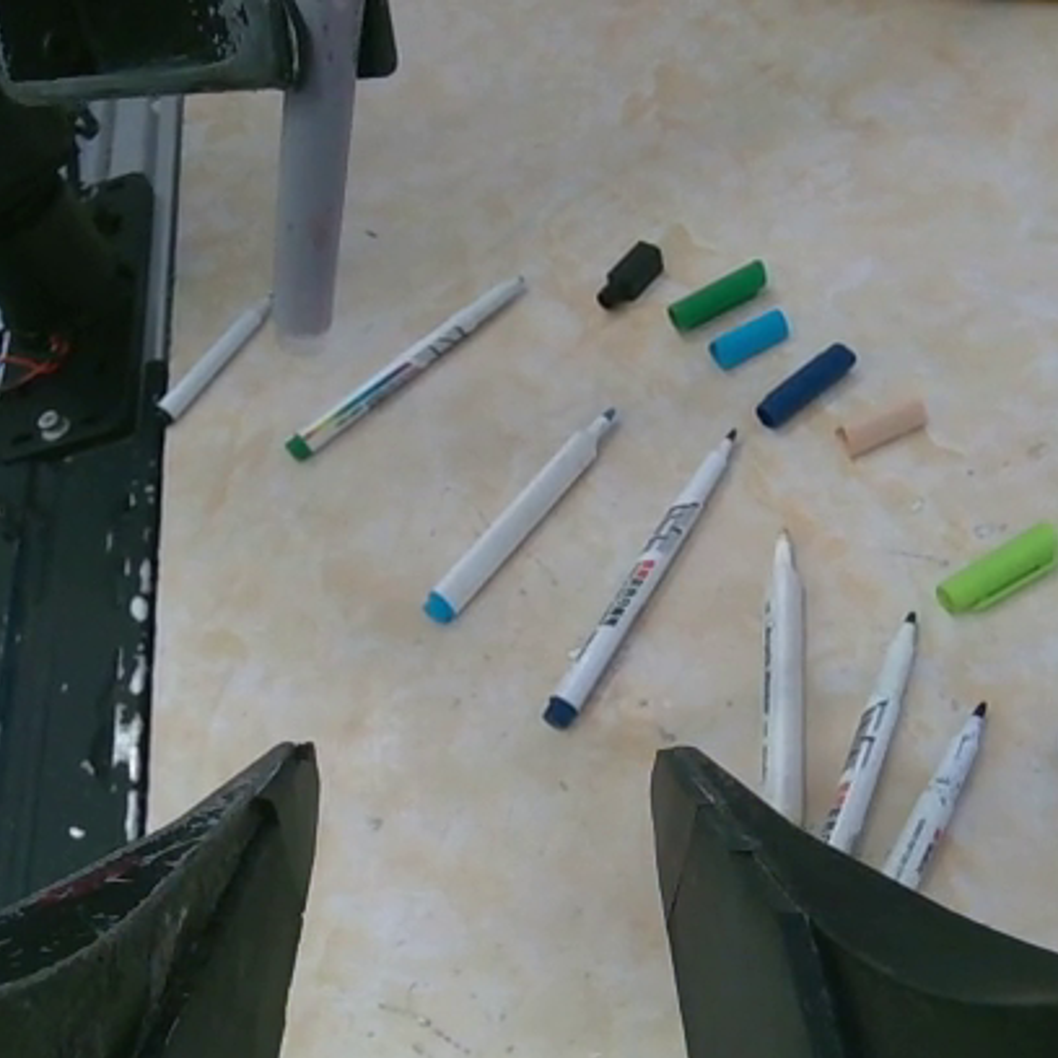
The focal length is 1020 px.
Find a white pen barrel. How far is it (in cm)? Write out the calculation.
Location: (320, 105)
Opposite edges: (280, 165), (347, 172)
Apparent size = sqrt((347 - 280)**2 + (172 - 165)**2) = 67 px
Actual size ~ 1.1 cm
Depth = focal length * actual size / apparent size = 1020 * 1.1 / 67 = 16.7 cm
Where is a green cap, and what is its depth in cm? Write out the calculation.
Location: (1017, 564)
Opposite edges: (945, 607), (1056, 540)
Apparent size = sqrt((1056 - 945)**2 + (607 - 540)**2) = 130 px
Actual size ~ 4.2 cm
Depth = focal length * actual size / apparent size = 1020 * 4.2 / 130 = 33.0 cm
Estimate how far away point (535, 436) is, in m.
0.412
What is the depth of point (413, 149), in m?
0.533
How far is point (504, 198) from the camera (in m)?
0.494
